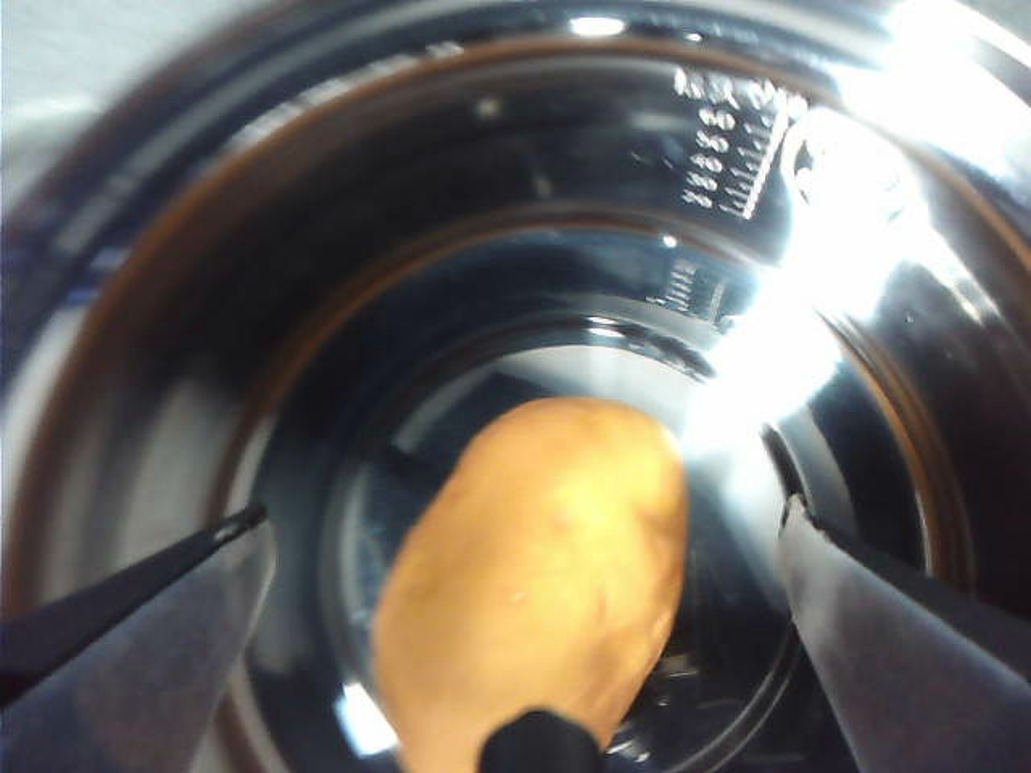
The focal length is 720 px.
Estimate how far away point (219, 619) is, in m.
0.109
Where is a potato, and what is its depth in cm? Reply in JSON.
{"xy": [540, 580], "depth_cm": 13.8}
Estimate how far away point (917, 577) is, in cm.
10.5
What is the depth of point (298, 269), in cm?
18.1
